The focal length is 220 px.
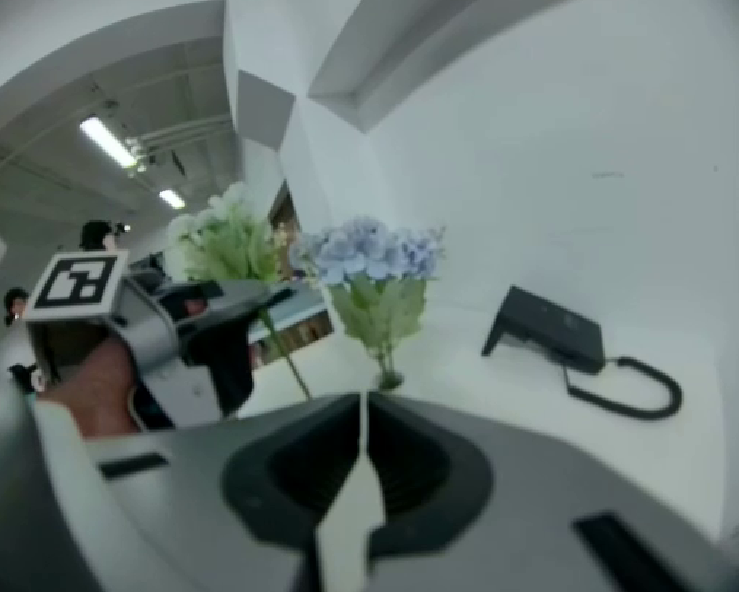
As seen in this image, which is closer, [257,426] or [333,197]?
[257,426]

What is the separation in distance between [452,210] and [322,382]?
1.585ft

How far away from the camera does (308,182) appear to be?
659 mm

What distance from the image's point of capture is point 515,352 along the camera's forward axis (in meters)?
0.361

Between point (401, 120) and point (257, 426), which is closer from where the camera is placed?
point (257, 426)

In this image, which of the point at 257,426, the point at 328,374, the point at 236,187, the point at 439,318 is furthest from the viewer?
the point at 439,318

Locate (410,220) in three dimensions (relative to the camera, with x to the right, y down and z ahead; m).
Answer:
(0.121, -0.219, 0.620)

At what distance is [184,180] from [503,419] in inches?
213.15

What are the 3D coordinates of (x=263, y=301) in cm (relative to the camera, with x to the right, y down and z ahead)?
(-9.8, 0.5, 19.0)

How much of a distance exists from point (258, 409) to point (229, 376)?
1.040ft

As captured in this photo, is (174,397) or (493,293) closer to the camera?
(174,397)

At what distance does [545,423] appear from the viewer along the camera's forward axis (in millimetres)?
222

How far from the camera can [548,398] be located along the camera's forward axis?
25.2 centimetres

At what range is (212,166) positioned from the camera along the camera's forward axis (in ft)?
11.031

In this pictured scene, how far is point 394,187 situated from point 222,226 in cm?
52.7

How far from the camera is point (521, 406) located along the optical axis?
10.33 inches

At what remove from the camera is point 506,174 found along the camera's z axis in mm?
345

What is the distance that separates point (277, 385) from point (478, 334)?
0.456 metres

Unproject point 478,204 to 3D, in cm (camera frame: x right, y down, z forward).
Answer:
(23.4, -19.2, 42.2)

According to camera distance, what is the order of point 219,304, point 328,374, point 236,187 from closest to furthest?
point 219,304 < point 236,187 < point 328,374

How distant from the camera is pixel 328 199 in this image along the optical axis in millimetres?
586

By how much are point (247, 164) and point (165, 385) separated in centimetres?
282.4

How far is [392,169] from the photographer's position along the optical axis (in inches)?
23.14
